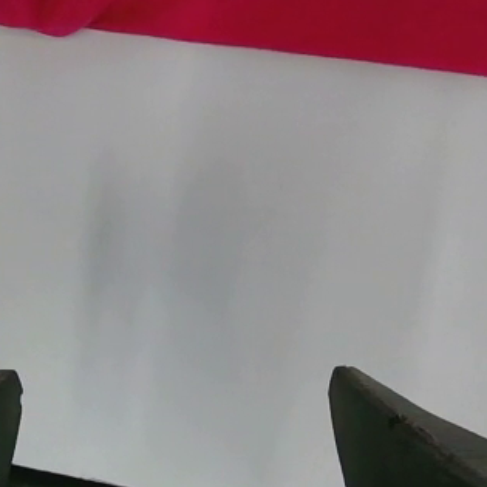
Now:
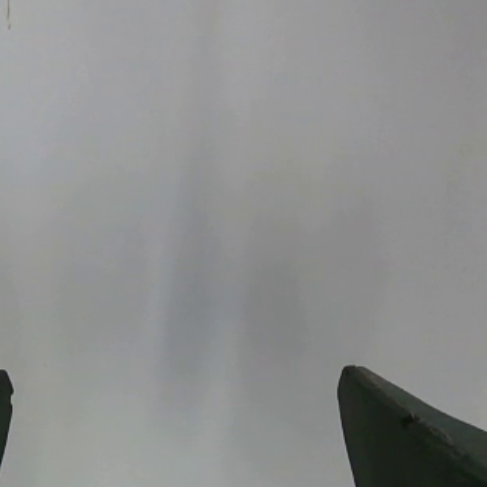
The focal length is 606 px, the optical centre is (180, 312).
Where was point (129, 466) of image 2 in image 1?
[68, 308]
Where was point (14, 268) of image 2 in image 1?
out of view
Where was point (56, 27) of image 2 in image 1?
out of view
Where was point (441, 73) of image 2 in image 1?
out of view
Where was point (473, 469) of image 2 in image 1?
on the gripper
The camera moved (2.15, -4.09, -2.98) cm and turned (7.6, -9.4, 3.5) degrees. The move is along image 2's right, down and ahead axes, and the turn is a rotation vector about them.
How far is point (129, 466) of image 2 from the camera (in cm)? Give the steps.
In image 1: (68, 308)
Lens distortion: small
Without the rotation = (68, 308) rotated by (-7.6, 9.4, -3.5) degrees = (171, 392)
Shift in y = 392 − 466 = -74 px
Pixels from centre = 392 − 312 = 80 px
Depth = (focal length × move down − pixels from centre × move ahead) / shift = (606 × (-4.09) − 80 × (-2.98)) / (-74) = (-2478.54 − (-238.4)) / (-74) = -2240.14 / (-74) = 30.3 cm
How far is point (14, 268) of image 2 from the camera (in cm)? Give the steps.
In image 1: out of view, so can't triangulate
Estimated depth ≈ 31.9 cm
